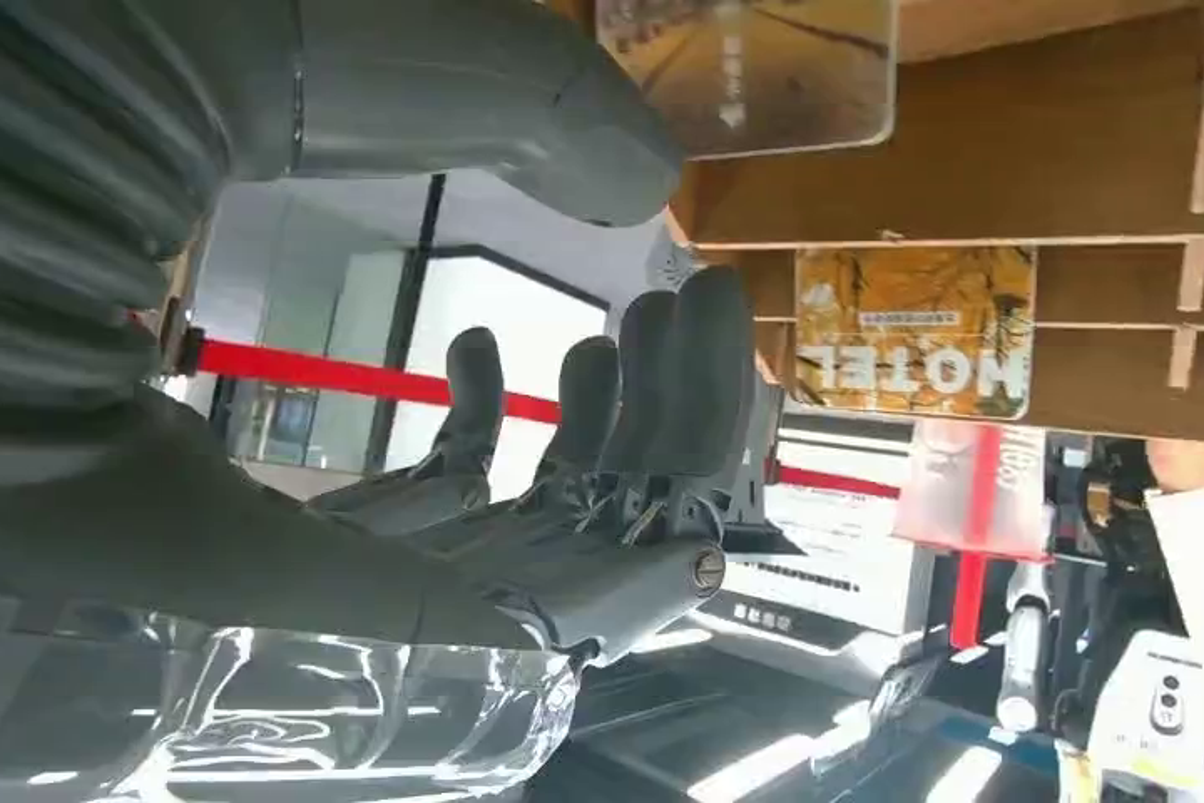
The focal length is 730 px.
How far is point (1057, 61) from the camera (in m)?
0.135
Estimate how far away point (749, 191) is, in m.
0.165
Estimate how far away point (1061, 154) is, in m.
0.132
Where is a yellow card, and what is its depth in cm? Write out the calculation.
Pixel: (913, 332)
Edge pixels: (793, 324), (1034, 334)
Apparent size = √((1034 − 793)² + (334 − 324)²) = 241 px
Real size ≈ 5.4 cm
Depth = focal length × real size / apparent size = 730 × 5.4 / 241 = 16.4 cm
